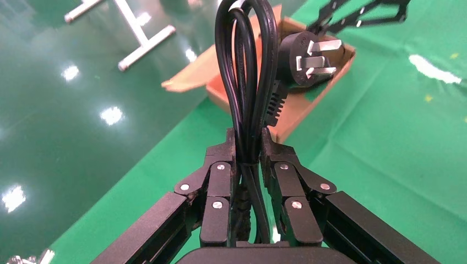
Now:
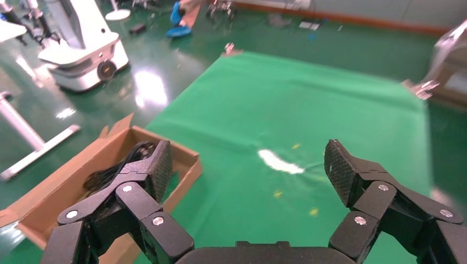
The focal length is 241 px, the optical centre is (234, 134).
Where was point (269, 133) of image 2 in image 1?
[422, 39]
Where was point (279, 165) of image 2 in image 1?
[433, 72]
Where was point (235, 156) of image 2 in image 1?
[382, 58]
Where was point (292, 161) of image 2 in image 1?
[448, 70]
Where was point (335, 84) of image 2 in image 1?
out of view
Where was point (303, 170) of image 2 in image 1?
[460, 79]
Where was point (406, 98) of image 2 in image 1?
out of view
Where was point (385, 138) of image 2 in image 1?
out of view
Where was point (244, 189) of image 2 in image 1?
[392, 90]
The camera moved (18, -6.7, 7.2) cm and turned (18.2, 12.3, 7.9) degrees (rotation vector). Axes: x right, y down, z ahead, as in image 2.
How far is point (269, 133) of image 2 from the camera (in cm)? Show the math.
Same point in image 1: (422, 39)
Lens distortion: small
Corrected for the turn = (422, 39) rotated by (-18.2, -12.3, -7.9) degrees = (333, 109)
Disparity in x = 333 − 269 = 64 px
Pixels from centre = 333 − 234 = 99 px
Depth = (focal length × move right − pixels from centre × move ahead) ÷ disparity = (241 × 18 − 99 × 7.2) ÷ 64 = (4338 − 712.8) ÷ 64 = 3625.2 ÷ 64 = 56.6 cm
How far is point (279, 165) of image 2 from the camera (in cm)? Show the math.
Same point in image 1: (433, 72)
Lens distortion: small
Corrected for the turn = (433, 72) rotated by (-18.2, -12.3, -7.9) degrees = (349, 134)
Disparity in x = 349 − 279 = 70 px
Pixels from centre = 349 − 234 = 115 px
Depth = (focal length × move right − pixels from centre × move ahead) ÷ disparity = (241 × 18 − 115 × 7.2) ÷ 70 = (4338 − 828) ÷ 70 = 3510 ÷ 70 = 50.1 cm
